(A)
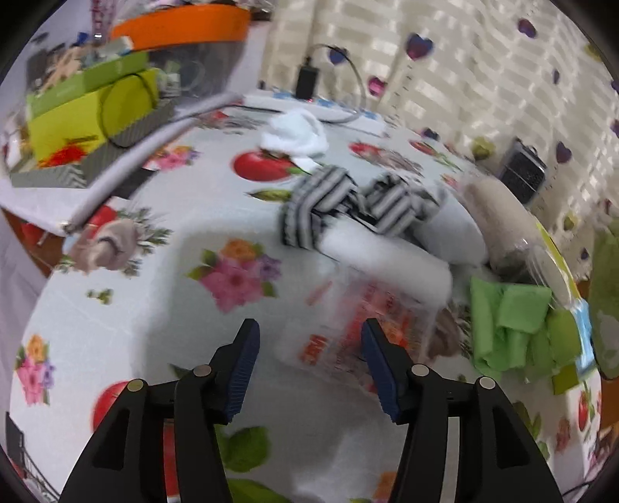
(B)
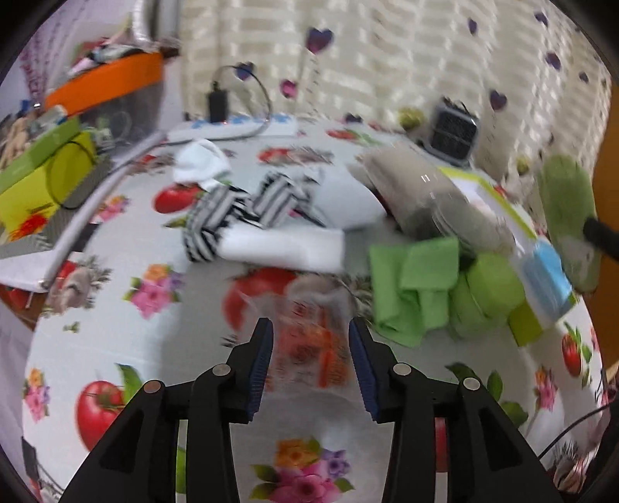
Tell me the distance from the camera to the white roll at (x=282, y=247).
Roughly 0.188 m
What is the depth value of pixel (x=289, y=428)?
Roughly 0.116 m
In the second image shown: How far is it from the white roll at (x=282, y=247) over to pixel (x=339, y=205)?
Roughly 0.063 m
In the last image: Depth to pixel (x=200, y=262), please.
Roughly 0.189 m
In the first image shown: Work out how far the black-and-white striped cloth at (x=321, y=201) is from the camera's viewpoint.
Roughly 0.162 m
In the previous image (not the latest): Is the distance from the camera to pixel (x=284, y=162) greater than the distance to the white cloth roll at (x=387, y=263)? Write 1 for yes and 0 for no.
1
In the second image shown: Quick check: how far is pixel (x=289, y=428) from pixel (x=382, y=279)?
Roughly 0.127 m
